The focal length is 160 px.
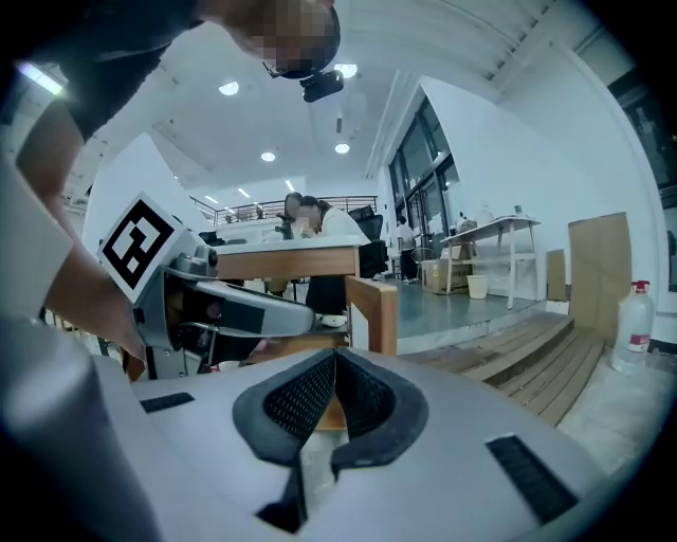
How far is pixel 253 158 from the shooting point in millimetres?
5279

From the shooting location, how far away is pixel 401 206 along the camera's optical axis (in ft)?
17.010

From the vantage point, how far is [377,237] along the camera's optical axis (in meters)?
1.674

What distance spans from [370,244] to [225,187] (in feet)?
26.762

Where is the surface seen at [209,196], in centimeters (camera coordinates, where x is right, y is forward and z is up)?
(-620.0, 602.0, 331.3)

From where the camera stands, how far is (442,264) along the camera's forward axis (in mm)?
1955

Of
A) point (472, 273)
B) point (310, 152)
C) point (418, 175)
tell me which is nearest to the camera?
point (472, 273)

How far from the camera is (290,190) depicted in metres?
6.491

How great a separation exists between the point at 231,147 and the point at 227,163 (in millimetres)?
978

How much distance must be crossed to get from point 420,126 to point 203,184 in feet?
29.265

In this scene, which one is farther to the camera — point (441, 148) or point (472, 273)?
point (441, 148)

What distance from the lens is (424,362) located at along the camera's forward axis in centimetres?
65.7

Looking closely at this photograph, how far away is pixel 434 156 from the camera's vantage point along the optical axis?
2.965 metres

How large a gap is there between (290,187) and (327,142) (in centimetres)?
251.9

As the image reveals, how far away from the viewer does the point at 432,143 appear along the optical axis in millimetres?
2936

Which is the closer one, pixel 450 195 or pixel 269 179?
pixel 450 195

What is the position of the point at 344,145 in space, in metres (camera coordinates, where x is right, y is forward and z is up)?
(0.190, 4.916, 4.312)

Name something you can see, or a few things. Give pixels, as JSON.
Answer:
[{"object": "door", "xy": [372, 312]}]
